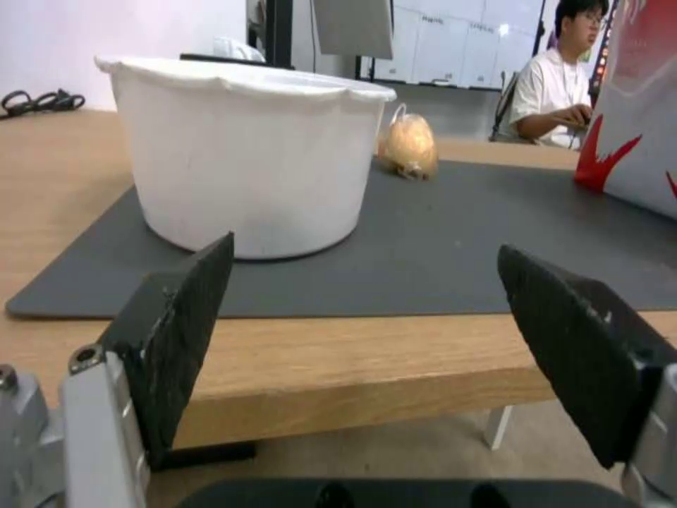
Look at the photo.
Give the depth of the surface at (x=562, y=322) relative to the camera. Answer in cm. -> 9.3
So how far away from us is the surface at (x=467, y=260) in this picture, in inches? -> 11.1
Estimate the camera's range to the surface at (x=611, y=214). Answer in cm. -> 43.2
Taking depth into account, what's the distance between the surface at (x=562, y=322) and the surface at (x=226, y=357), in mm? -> 143
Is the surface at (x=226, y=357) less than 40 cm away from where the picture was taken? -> Yes
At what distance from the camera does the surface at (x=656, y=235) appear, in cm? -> 38.4
